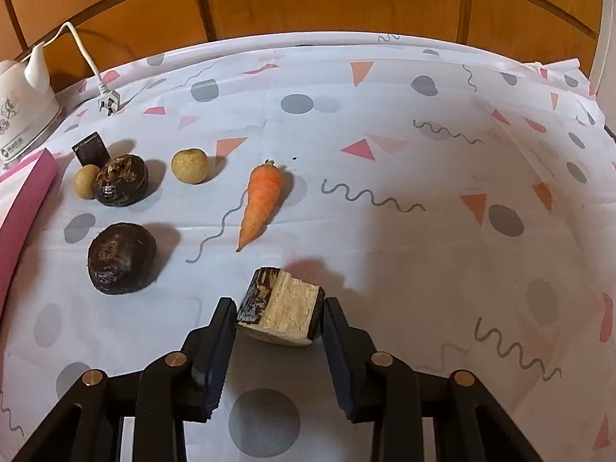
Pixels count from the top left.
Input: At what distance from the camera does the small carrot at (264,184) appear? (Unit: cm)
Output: 17.0 cm
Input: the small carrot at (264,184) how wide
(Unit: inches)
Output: 0.6 in
